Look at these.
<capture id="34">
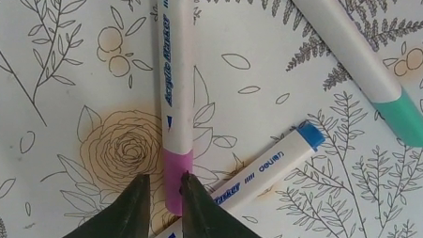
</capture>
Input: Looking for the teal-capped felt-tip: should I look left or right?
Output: Right
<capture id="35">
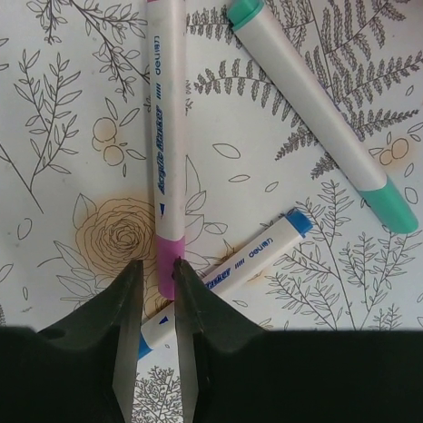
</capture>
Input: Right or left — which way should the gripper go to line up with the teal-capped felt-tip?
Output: Right
